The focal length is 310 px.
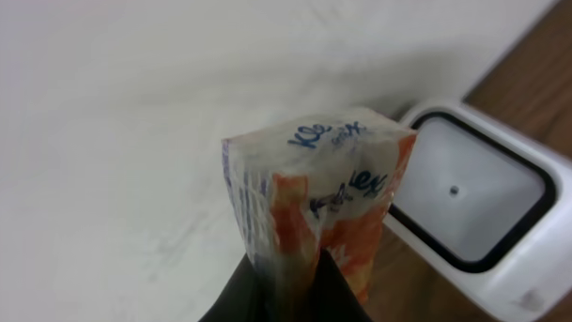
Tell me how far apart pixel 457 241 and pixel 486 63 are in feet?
0.556

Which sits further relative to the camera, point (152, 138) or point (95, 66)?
point (152, 138)

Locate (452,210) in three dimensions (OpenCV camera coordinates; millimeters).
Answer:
(101, 30, 183)

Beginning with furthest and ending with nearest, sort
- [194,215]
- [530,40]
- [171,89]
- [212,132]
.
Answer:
1. [530,40]
2. [194,215]
3. [212,132]
4. [171,89]

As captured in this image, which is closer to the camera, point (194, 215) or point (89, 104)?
point (89, 104)

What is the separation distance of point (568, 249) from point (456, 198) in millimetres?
56

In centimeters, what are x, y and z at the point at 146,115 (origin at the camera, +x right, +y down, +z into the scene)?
(-7.7, -2.5, 16.9)

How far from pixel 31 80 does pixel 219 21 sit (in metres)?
0.090

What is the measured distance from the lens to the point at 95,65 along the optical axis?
0.144 m

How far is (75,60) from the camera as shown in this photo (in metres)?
0.140

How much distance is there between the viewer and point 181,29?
15.0 centimetres

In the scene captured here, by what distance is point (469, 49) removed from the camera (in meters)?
0.237

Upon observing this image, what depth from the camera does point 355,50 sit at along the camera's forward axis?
19.6 centimetres

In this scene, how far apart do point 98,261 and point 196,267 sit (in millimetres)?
76

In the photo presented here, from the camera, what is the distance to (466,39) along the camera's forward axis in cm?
22.9

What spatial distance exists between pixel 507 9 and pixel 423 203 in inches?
6.67

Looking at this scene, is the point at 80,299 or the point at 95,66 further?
the point at 80,299

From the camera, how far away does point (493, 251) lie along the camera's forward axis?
0.552ft

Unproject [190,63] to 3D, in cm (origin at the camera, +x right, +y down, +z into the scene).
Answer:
(-5.0, -5.2, 16.1)

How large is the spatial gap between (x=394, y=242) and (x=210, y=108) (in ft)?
0.656

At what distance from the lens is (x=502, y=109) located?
251mm

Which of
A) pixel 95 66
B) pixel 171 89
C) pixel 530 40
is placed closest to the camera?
pixel 95 66

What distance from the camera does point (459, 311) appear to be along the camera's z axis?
0.730 ft
